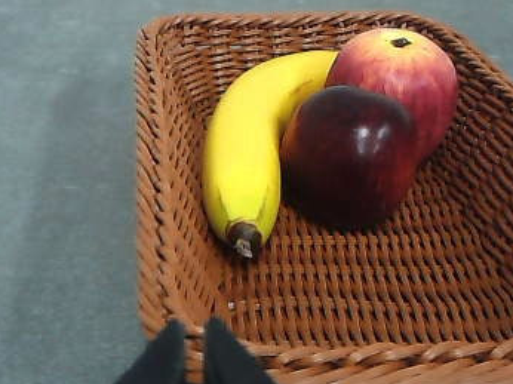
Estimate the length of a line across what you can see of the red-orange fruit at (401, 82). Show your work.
Physical size ≈ 6.7 cm
Edges: (353, 39), (449, 125)
Apparent size = √((449 - 353)² + (125 - 39)²) = 129 px
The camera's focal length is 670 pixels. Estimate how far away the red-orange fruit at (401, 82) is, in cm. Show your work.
Depth = focal length · physical size / apparent size = 670 · 6.7 / 129 = 34.8 cm
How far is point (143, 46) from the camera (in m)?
0.382
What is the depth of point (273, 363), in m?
0.191
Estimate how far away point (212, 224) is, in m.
0.292
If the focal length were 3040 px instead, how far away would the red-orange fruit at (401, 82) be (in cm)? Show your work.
Depth = focal length · physical size / apparent size = 3040 · 6.7 / 129 = 157.9 cm
